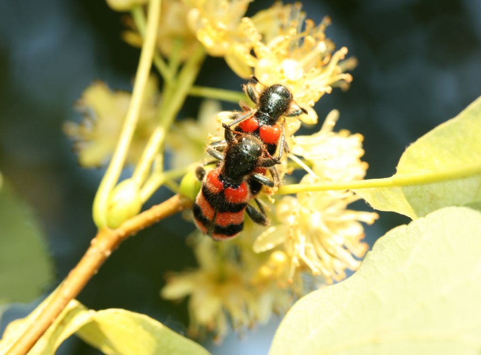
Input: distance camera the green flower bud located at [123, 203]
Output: 11.4 cm
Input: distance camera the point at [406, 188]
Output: 10.4 cm
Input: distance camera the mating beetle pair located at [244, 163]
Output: 11.1 cm
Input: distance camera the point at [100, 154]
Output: 15.5 cm
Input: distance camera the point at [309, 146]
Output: 12.2 cm
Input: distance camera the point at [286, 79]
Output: 12.4 cm
